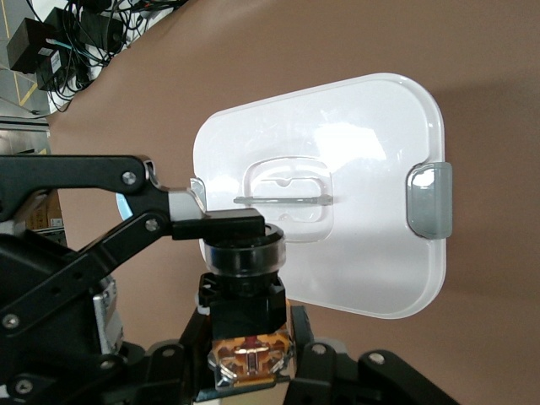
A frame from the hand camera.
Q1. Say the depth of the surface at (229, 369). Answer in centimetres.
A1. 15.1 cm

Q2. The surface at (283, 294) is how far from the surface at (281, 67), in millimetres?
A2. 476 mm

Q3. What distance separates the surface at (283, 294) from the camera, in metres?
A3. 0.152 m

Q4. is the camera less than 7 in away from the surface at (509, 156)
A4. no

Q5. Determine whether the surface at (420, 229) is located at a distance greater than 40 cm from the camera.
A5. no

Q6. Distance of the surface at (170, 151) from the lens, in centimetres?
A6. 76.0 cm

